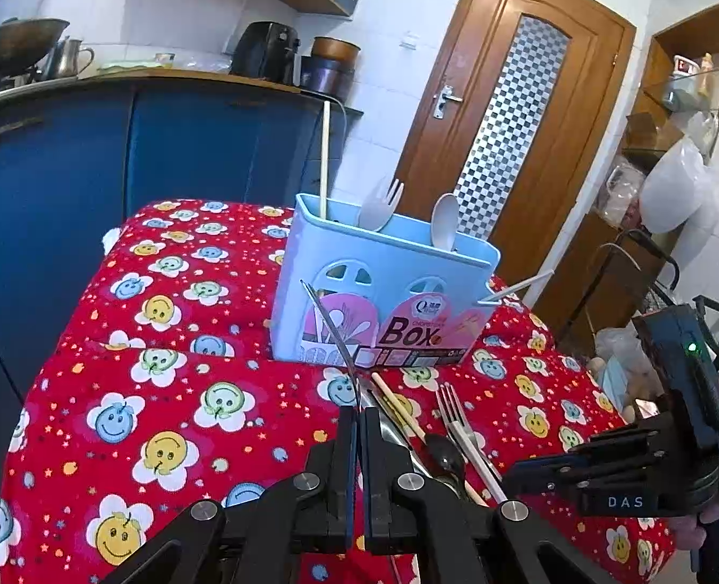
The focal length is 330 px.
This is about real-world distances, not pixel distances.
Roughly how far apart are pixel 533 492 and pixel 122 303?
0.342 meters

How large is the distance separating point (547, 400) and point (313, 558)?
0.274 meters

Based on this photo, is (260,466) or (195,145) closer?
(260,466)

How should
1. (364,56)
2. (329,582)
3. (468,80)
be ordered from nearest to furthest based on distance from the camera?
(329,582)
(468,80)
(364,56)

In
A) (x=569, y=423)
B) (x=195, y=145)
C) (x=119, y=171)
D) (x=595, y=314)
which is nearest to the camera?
(x=569, y=423)

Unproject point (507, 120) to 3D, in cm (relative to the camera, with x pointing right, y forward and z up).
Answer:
(68.1, 129.2, 82.8)

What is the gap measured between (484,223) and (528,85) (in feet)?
2.495

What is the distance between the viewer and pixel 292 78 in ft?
3.461

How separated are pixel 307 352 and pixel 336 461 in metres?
0.160

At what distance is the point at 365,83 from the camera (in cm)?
143.3

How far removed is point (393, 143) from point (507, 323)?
1372 millimetres

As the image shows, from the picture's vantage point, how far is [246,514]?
0.204 ft

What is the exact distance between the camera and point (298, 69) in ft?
3.435

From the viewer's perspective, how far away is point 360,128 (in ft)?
5.069

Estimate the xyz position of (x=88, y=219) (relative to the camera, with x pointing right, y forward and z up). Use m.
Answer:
(-0.532, 0.479, 0.163)

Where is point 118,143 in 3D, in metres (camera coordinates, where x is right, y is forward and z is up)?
(-0.467, 0.471, 0.308)

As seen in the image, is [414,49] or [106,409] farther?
[414,49]

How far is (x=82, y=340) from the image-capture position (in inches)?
7.23

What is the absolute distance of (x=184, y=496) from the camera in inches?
5.11

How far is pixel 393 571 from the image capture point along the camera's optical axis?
12.6 centimetres

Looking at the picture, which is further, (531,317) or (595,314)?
(595,314)

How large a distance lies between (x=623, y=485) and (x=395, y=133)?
1661 millimetres

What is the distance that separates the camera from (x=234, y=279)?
30.6cm
